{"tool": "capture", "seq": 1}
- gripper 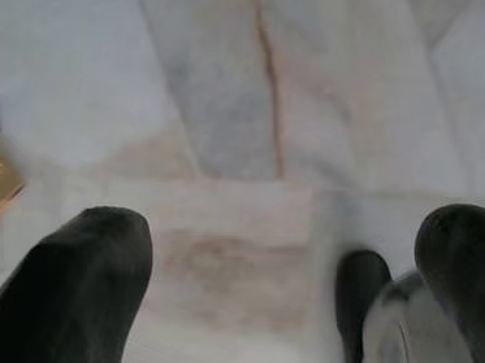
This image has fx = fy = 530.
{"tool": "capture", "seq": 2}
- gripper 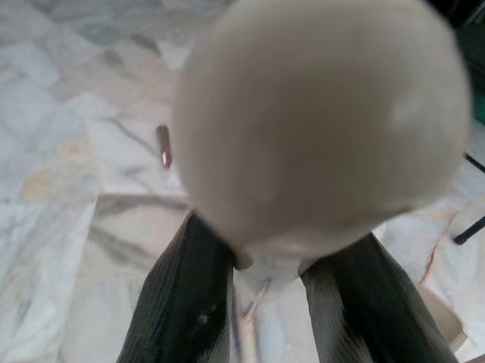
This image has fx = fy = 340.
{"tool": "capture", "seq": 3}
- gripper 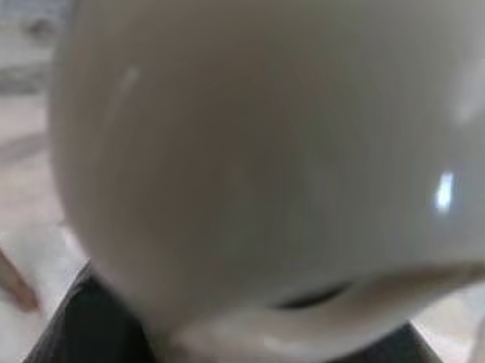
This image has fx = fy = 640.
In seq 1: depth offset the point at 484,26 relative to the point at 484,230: 22.2 in
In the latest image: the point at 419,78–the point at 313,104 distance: 0.4 in
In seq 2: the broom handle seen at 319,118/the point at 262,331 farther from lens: the point at 262,331
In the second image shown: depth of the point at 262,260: 2.9 in
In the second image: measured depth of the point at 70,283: 31.7 in
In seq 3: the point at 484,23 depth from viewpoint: 2.8 in
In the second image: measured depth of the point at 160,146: 42.8 in
